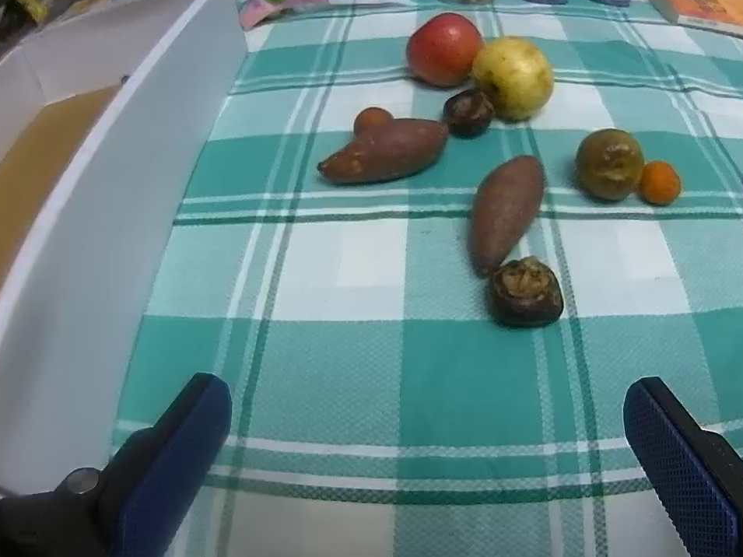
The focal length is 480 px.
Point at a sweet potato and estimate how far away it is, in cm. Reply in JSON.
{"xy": [509, 193], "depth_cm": 27.8}
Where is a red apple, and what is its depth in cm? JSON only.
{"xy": [440, 52], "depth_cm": 38.0}
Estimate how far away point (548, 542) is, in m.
0.18
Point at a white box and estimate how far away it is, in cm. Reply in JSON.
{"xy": [39, 396], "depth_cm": 15.8}
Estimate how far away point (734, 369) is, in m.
0.23
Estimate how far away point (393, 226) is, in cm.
30.6
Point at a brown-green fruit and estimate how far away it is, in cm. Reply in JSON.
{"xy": [609, 154], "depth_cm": 29.2}
